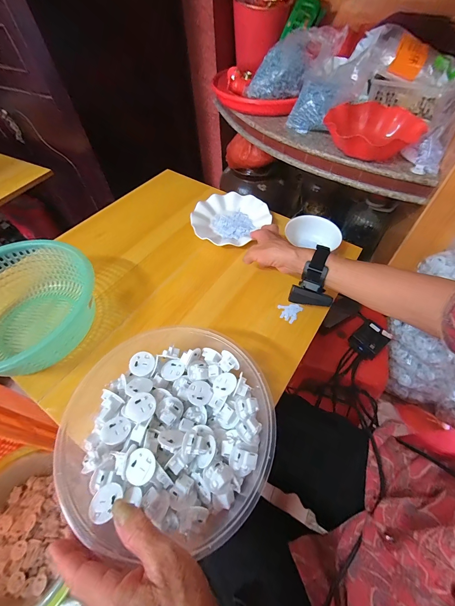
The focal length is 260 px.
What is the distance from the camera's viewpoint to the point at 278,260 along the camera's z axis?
0.420m

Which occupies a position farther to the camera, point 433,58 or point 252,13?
point 252,13

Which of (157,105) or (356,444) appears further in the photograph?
(157,105)

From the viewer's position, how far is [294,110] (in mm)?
692

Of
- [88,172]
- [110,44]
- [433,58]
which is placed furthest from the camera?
[110,44]

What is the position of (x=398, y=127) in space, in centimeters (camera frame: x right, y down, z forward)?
(44.8, -46.1, 64.2)

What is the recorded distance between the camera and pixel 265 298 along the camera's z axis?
0.508 metres

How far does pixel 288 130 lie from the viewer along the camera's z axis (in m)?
0.726

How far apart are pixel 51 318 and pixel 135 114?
41.90 inches

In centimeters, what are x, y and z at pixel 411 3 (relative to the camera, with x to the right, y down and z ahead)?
(59.2, -96.2, 76.9)

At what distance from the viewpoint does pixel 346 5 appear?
34.40 inches

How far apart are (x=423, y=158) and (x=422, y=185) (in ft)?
0.231

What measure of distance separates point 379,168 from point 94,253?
0.680 m

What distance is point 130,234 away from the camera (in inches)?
24.35

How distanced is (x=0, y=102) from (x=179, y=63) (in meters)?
0.603

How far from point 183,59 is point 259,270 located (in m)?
0.962

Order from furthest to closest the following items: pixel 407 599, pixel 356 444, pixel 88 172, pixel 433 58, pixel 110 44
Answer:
pixel 110 44 → pixel 88 172 → pixel 433 58 → pixel 356 444 → pixel 407 599

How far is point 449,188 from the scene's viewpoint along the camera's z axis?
1.783 feet

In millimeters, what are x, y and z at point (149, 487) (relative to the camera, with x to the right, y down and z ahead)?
(-81, 194, 292)

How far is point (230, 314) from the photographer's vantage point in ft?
1.609

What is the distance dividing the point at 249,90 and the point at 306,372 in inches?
32.16

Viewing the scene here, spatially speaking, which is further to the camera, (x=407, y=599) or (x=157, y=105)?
(x=157, y=105)

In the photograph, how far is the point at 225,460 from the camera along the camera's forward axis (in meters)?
0.315
